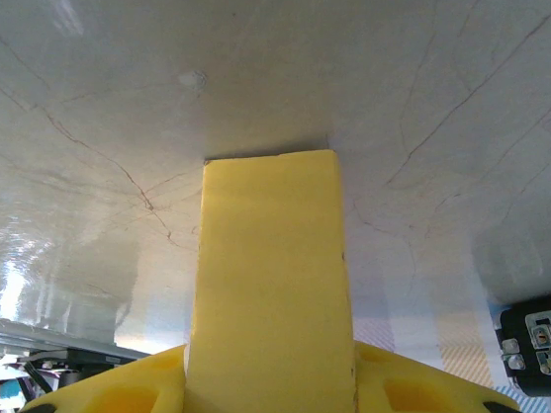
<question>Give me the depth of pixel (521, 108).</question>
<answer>Close to 3.2 in.</answer>
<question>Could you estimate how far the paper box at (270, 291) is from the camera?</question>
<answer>Roughly 3.0 in.</answer>
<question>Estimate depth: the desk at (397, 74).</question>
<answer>Roughly 2.8 in.</answer>
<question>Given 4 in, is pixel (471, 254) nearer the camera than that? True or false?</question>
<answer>False</answer>
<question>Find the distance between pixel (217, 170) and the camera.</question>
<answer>I'd estimate 3.5 in.</answer>
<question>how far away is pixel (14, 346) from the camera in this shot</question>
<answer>14.3 in.</answer>
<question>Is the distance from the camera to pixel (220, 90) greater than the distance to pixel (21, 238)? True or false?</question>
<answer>False</answer>
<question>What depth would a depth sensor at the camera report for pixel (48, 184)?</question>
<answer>Close to 3.8 in.</answer>
